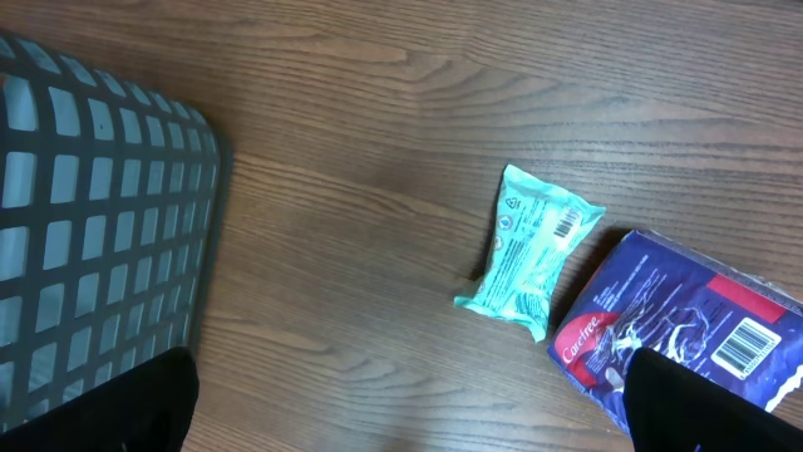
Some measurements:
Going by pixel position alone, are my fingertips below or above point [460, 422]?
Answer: above
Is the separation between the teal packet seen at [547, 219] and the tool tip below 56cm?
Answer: yes
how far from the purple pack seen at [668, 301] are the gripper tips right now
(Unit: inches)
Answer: 9.8in
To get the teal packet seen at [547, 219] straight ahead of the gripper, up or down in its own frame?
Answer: down
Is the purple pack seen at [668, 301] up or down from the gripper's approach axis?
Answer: down
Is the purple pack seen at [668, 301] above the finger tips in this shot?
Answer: yes
